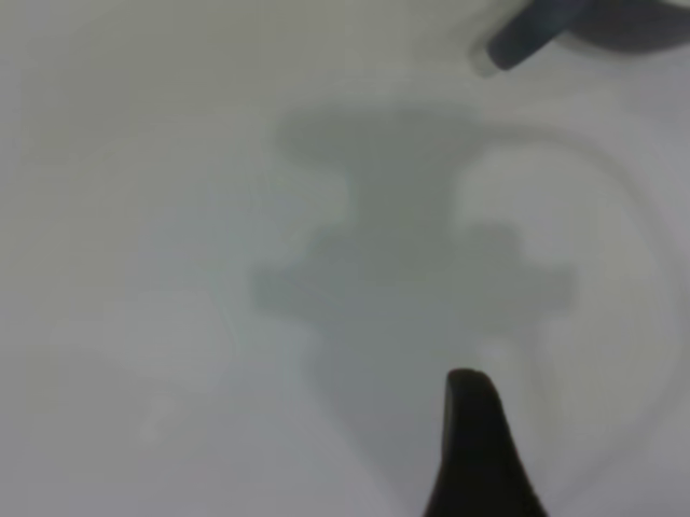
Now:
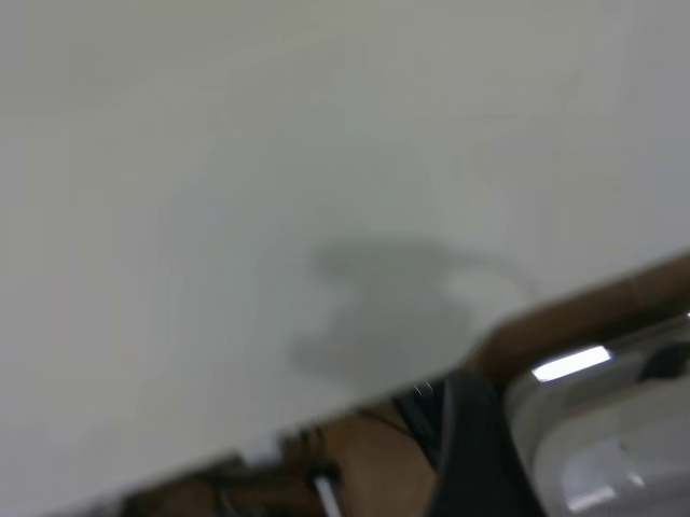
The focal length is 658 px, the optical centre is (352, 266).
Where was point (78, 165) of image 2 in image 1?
[164, 381]
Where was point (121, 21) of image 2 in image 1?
[190, 164]
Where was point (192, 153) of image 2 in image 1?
[327, 344]
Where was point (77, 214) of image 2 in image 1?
[174, 450]
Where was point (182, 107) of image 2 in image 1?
[303, 279]
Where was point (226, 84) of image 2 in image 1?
[364, 238]
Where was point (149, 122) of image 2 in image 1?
[257, 307]
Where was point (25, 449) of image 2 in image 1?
out of view
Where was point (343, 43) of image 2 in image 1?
[539, 153]
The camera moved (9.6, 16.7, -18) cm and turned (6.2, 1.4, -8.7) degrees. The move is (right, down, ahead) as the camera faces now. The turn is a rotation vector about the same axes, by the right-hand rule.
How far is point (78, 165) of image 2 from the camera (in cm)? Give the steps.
In image 1: (164, 381)
Lens distortion: small
Without the rotation = (164, 381) rotated by (-6.2, -1.4, 8.7) degrees = (121, 425)
Parallax in y = 425 - 165 = 260 px
Pixels from centre = 425 - 266 = 159 px
Depth = (focal length * move down - pixels from centre * move ahead) / parallax = (658 * 16.7 - 159 * (-18)) / 260 = (10988.6 - (-2862)) / 260 = 13850.6 / 260 = 53.3 cm
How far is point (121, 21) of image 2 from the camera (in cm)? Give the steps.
In image 1: (190, 164)
Lens distortion: small
Without the rotation = (190, 164) rotated by (-6.2, -1.4, 8.7) degrees = (187, 211)
Parallax in y = 211 - 21 = 190 px
Pixels from centre = 211 - 266 = -55 px
Depth = (focal length * move down - pixels from centre * move ahead) / parallax = (658 * 16.7 - (-55) * (-18)) / 190 = (10988.6 - 990) / 190 = 9998.6 / 190 = 52.6 cm
